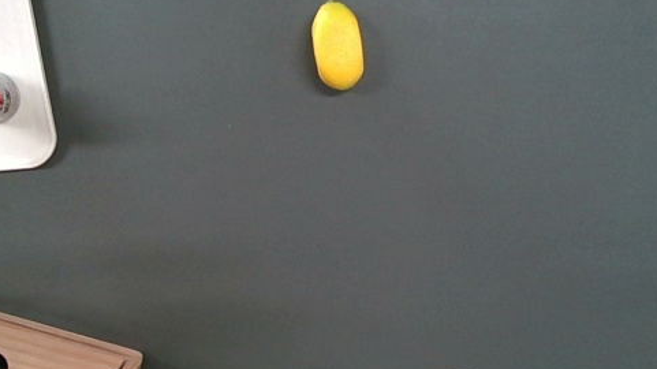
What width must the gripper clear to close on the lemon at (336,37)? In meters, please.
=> 0.045
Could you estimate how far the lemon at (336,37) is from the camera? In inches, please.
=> 19.5
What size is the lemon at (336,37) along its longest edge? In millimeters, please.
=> 84
